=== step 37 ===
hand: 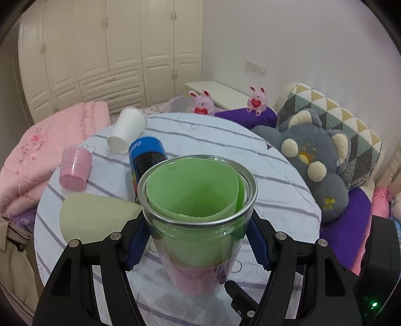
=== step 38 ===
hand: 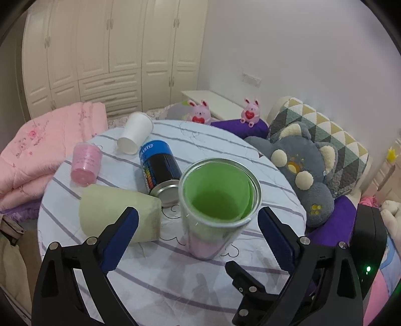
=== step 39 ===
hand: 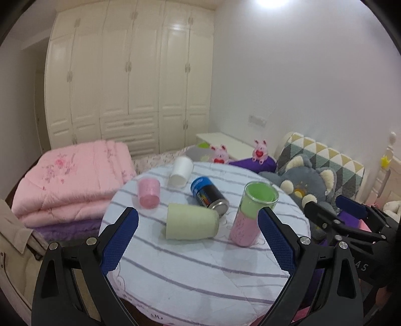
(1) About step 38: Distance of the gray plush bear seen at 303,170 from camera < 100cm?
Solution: Yes
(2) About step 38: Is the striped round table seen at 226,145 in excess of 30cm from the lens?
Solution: Yes
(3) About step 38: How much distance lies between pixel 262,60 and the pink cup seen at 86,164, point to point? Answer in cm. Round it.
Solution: 140cm
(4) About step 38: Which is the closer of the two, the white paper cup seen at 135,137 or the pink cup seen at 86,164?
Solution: The pink cup
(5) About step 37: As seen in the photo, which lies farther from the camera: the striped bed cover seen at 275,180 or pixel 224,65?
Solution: Pixel 224,65
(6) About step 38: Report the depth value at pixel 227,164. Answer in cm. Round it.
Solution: 14cm
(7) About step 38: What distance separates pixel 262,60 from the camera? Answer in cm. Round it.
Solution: 100cm
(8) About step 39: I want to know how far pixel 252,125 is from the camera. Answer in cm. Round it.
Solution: 154cm
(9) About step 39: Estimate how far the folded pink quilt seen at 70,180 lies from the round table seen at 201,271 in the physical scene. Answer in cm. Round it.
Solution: 89cm
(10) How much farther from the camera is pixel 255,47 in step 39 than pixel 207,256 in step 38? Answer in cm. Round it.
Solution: 101cm
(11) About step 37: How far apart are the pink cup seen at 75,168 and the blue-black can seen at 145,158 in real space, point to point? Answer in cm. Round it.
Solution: 14cm
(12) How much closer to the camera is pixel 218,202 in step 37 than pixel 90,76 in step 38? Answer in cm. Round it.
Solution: 109cm
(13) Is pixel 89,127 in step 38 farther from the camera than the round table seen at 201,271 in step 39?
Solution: Yes
